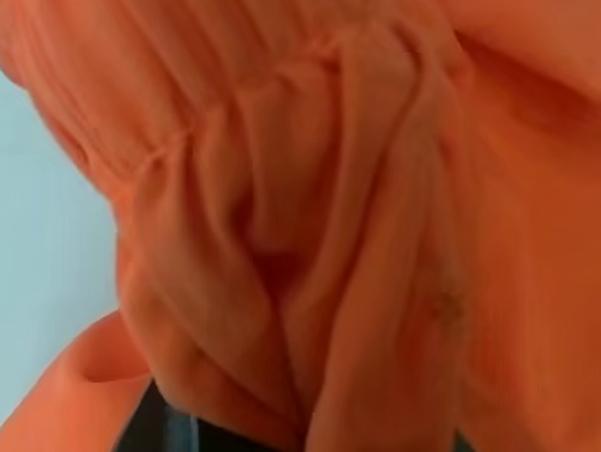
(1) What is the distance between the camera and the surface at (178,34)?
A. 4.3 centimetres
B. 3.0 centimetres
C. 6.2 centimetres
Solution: C
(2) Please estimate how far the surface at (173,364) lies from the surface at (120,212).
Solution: 1.4 centimetres
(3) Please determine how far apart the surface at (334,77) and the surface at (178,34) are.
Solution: 1.3 centimetres
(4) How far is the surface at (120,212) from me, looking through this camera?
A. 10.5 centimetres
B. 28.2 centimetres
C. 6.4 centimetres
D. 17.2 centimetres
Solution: C
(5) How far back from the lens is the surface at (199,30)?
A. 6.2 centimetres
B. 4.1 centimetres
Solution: A
